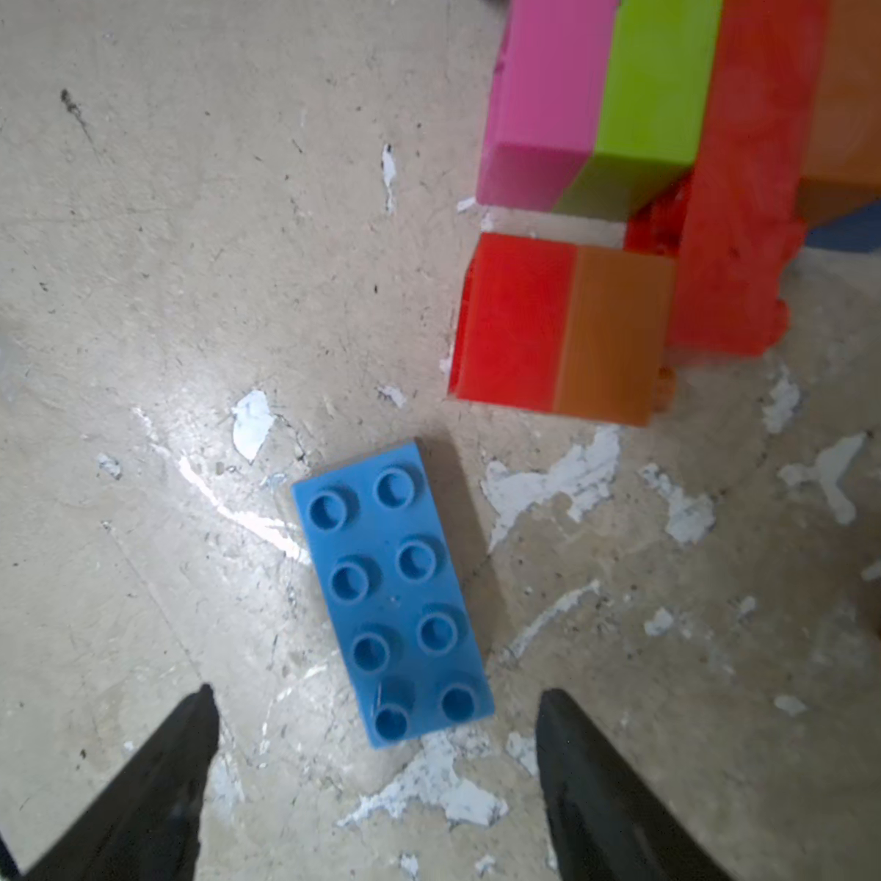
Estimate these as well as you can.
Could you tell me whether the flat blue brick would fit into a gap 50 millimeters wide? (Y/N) Y.
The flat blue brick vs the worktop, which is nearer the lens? flat blue brick
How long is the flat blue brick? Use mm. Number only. 63
